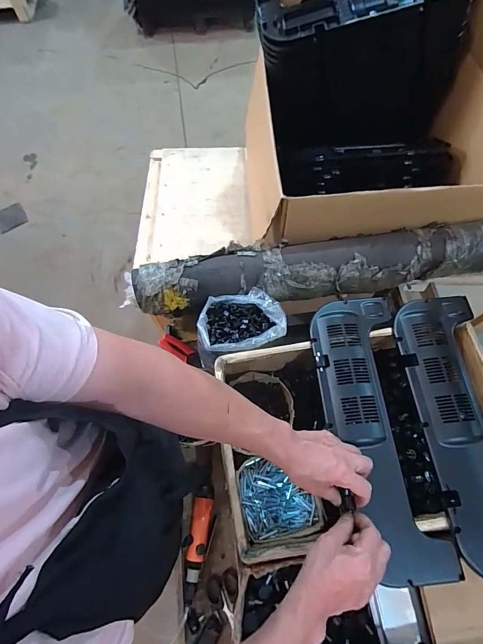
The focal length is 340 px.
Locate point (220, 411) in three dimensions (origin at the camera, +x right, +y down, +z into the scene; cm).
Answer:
(-2.7, 11.5, 44.0)

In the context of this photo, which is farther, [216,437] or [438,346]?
[438,346]

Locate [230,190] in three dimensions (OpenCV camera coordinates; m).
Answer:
(-0.036, -0.425, 1.106)

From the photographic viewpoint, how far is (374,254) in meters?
0.752

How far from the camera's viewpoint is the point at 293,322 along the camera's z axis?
37.03 inches

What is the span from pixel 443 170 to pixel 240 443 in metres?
0.899

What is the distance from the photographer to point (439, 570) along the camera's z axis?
52.7 centimetres

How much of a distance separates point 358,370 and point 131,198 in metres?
1.826

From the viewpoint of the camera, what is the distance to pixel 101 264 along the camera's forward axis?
1.835 meters

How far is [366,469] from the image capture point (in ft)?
1.758

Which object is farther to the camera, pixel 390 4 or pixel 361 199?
pixel 390 4

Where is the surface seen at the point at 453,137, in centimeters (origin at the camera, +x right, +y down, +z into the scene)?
(60.0, -52.0, 96.7)

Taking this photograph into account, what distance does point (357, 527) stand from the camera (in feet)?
1.705

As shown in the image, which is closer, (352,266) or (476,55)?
(352,266)

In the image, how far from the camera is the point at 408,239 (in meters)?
0.771

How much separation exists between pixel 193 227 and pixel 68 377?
81.0 centimetres

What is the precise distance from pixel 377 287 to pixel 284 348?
0.272 metres

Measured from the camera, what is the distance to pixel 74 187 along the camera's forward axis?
6.809 feet

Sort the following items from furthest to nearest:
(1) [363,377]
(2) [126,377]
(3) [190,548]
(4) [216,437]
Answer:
(3) [190,548] → (1) [363,377] → (4) [216,437] → (2) [126,377]

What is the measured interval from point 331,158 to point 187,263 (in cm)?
49.7

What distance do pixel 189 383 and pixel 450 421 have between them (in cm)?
47.6

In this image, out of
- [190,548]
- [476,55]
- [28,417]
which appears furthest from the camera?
[476,55]

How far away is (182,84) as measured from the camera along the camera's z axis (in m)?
2.414
